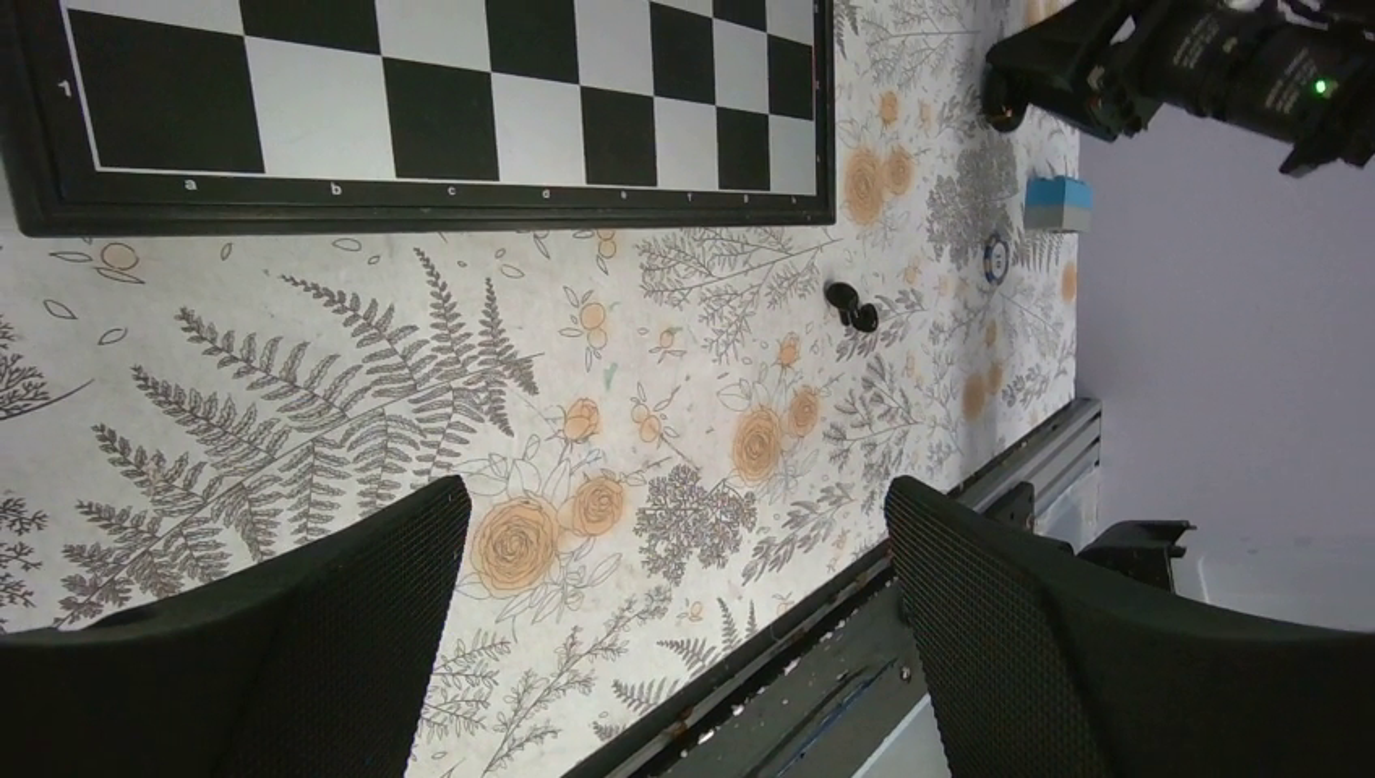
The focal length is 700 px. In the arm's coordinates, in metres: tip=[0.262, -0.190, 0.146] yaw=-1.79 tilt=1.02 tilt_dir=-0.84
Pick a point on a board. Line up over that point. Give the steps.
Board: at (213, 114)
Going straight down, the gripper lands at: (419, 417)
Gap right in the picture ≈ -0.061 m
Gap up in the picture ≈ 0.087 m
Picture right, in the arm's axes = (cos(yaw), sin(yaw)) = (cos(-1.79), sin(-1.79)) = (-0.217, -0.976)
Picture up, in the arm's axes = (-sin(yaw), cos(yaw)) = (0.976, -0.217)
Move = gap right × picture right + gap up × picture up = -0.061 × (-0.217, -0.976) + 0.087 × (0.976, -0.217) = (0.098, 0.041) m
New position = tip + move = (0.262, -0.190) + (0.098, 0.041) = (0.360, -0.149) m
Distance to move = √(0.098² + 0.041²) = 0.106 m
Lined up already (within 0.02 m)? 0.106 ≥ 0.02, so no
